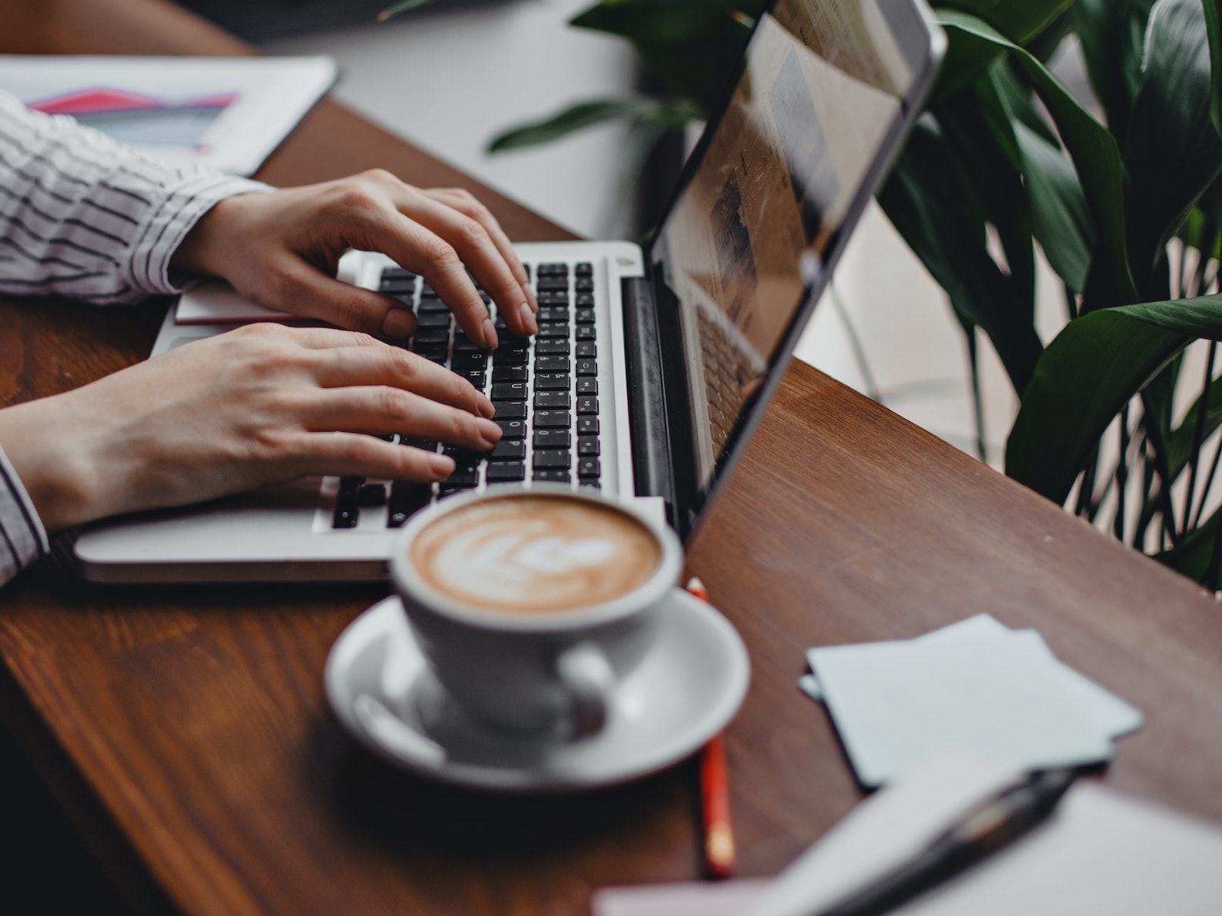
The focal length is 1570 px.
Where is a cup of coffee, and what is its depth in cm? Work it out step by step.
Location: (533, 603)
Endpoints: (396, 591), (660, 612)
Apparent span = √((660 - 396)² + (612 - 591)²) = 265 px
Actual span ≈ 8.5 cm
Distance = focal length × actual span / apparent span = 1570 × 8.5 / 265 = 50.4 cm
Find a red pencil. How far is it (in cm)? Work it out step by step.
Location: (715, 790)
Endpoints: (697, 577), (722, 877)
Apparent span = √((722 - 697)² + (877 - 577)²) = 301 px
Actual span ≈ 9.8 cm
Distance = focal length × actual span / apparent span = 1570 × 9.8 / 301 = 51.1 cm
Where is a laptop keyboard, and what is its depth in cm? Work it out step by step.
Location: (516, 391)
Endpoints: (351, 527), (593, 270)
Apparent span = √((593 - 351)² + (527 - 270)²) = 353 px
Actual span ≈ 16.1 cm
Distance = focal length × actual span / apparent span = 1570 × 16.1 / 353 = 71.6 cm
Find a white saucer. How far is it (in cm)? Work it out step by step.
Location: (537, 764)
Endpoints: (333, 711), (739, 702)
Apparent span = √((739 - 333)² + (711 - 702)²) = 406 px
Actual span ≈ 13.6 cm
Distance = focal length × actual span / apparent span = 1570 × 13.6 / 406 = 52.6 cm
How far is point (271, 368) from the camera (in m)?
0.668
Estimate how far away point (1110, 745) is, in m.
0.527
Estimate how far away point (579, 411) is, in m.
0.699
